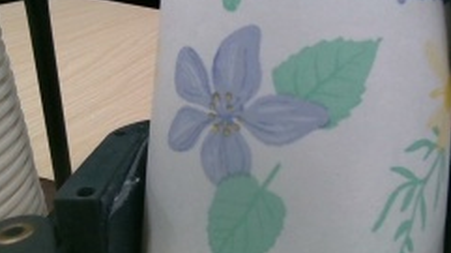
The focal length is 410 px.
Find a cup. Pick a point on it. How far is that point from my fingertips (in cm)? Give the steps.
Where the fingertips would meet: pixel (276, 149), depth ≈ 11.4 cm
Cup: pixel (300, 122), depth ≈ 5.1 cm
Forward = object depth − fingertip depth = 5.1 − 11.4 = -6.3 cm
Right of the fingertips ≈ -0.2 cm
Down from the fingertips ≈ -0.7 cm
Straight-line distance = √(forward² + right² + down²) = √((-6.3)² + (-0.2)² + (-0.7)²) = 6.3 cm
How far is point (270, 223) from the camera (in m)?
0.053
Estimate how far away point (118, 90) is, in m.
0.333
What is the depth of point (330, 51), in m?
0.051
